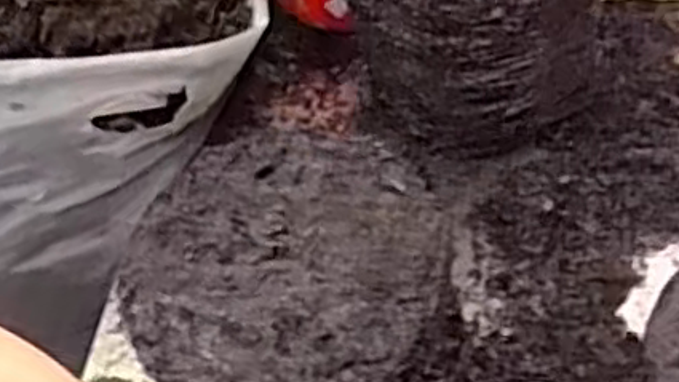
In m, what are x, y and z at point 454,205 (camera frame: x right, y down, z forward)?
(0.096, 0.012, 0.817)

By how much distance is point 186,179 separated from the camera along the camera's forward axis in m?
0.683

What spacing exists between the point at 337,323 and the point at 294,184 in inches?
4.44

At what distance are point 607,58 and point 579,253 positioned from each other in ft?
0.758

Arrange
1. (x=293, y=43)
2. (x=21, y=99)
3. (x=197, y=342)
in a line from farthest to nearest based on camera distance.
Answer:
(x=293, y=43) > (x=21, y=99) > (x=197, y=342)

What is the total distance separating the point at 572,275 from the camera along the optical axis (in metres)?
0.760

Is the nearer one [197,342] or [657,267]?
[197,342]

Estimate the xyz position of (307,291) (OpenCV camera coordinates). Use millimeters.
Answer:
(-18, 62, 627)

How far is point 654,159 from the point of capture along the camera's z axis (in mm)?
821

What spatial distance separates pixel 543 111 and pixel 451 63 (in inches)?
4.46

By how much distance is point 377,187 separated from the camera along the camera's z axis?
66.8 centimetres

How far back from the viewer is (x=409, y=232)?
638mm

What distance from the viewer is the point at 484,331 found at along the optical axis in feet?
2.409

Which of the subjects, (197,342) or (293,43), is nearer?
(197,342)

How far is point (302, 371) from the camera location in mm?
592

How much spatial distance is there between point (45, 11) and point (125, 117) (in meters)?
0.111

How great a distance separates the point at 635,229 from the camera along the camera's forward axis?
2.566 feet

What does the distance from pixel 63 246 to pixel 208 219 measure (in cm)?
17.8

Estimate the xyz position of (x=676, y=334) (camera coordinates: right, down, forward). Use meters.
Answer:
(0.237, 0.102, 0.677)

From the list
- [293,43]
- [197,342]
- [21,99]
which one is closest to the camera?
[197,342]

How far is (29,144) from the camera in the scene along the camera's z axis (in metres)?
0.750

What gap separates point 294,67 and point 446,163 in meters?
0.176
